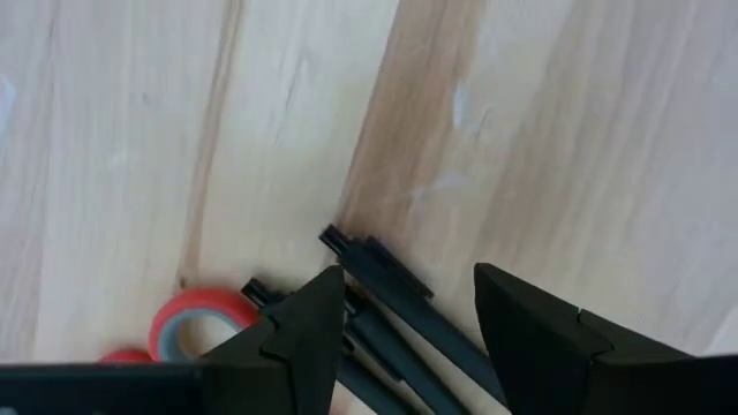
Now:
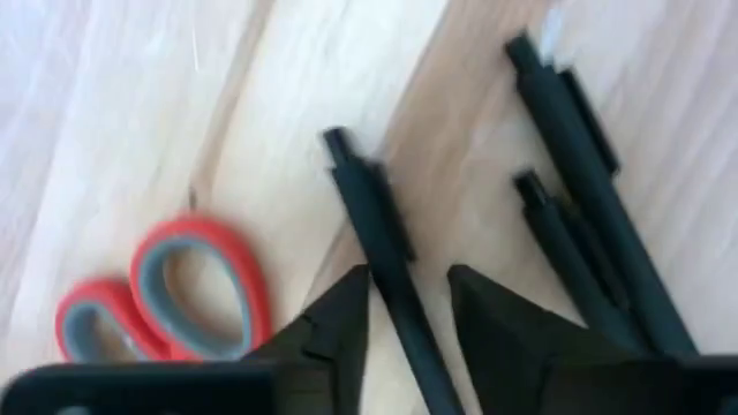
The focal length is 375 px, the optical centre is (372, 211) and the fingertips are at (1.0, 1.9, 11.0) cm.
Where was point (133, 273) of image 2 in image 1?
[151, 342]
